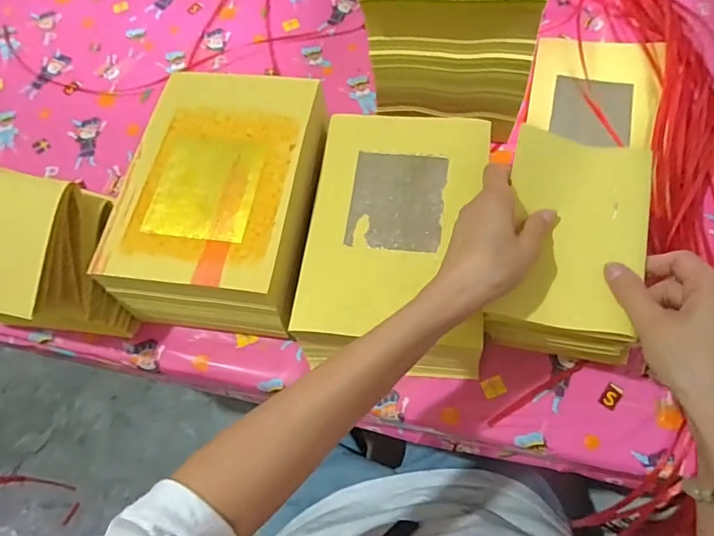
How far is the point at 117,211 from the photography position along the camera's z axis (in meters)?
0.440

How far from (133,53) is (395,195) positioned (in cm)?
44.1

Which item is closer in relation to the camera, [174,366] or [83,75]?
[174,366]

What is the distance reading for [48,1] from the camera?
2.298ft

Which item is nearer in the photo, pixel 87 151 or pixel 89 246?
pixel 89 246

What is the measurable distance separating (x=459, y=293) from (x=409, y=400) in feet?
0.583

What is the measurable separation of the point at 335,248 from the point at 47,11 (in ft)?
1.916

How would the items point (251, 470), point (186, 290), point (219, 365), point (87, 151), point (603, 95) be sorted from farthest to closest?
point (87, 151), point (603, 95), point (219, 365), point (186, 290), point (251, 470)

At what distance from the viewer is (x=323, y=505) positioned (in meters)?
0.588

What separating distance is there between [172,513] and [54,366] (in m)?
1.239

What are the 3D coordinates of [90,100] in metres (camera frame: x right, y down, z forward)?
(-0.331, -0.210, 0.629)

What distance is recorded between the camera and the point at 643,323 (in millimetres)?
298

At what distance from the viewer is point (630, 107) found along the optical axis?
52.7 cm

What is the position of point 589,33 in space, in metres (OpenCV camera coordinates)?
(0.300, -0.303, 0.583)

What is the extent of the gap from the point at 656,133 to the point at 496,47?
0.221 meters

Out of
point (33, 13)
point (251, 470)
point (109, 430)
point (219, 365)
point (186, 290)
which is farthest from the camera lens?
point (109, 430)

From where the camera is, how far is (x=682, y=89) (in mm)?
501

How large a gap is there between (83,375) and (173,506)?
1.167 metres

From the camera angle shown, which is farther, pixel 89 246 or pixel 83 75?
pixel 83 75

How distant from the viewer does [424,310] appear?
0.304 m

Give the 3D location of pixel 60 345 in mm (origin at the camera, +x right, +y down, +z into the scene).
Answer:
(-305, 80, 523)

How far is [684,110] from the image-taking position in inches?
19.37

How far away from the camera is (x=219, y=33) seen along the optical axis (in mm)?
650
